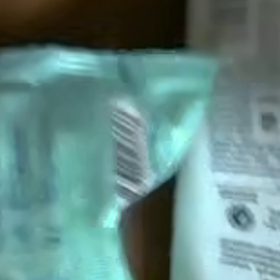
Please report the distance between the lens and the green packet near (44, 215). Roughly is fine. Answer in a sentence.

The camera sees the green packet near (44, 215) at a depth of 13 cm.

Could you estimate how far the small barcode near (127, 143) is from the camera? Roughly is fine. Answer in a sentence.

From the viewpoint of this photo, the small barcode near (127, 143) is 14 cm away.

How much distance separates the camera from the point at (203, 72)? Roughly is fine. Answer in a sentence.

Seen from the camera, the point at (203, 72) lies at a depth of 15 cm.

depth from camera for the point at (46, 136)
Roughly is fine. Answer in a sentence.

In this image, the depth of the point at (46, 136) is roughly 13 cm.

